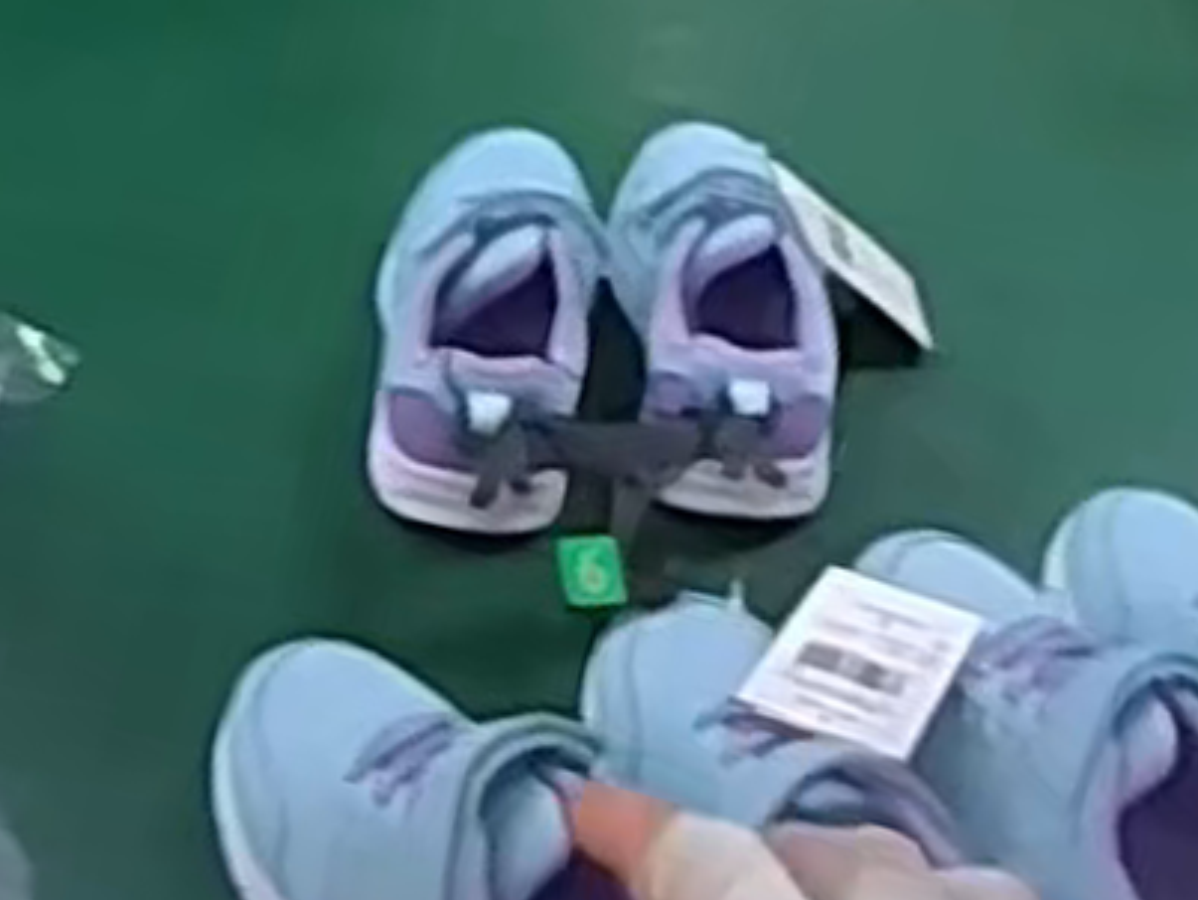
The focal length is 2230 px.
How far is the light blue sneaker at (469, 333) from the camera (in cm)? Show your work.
Edge pixels: (510, 129), (450, 537)
Physical size across the view: about 14.2 cm
Apparent size = sqrt((510 - 450)^2 + (537 - 129)^2) = 412 px
Distance = focal length * physical size / apparent size = 2230 * 14.2 / 412 = 76.9 cm
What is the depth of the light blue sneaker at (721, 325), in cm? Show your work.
Edge pixels: (682, 123), (774, 530)
Physical size across the view: about 14.6 cm
Apparent size = sqrt((774 - 682)^2 + (530 - 123)^2) = 417 px
Distance = focal length * physical size / apparent size = 2230 * 14.6 / 417 = 78.1 cm
